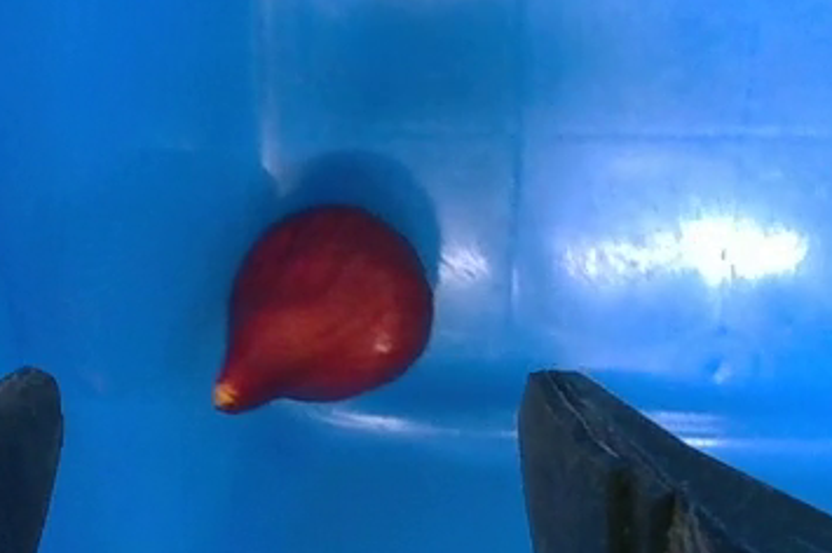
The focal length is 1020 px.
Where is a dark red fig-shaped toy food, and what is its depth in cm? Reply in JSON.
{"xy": [331, 294], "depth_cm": 23.0}
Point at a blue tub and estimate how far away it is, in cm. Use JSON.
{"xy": [779, 8], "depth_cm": 23.6}
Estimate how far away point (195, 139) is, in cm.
22.1
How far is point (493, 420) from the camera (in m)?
0.284
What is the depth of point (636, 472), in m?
0.099
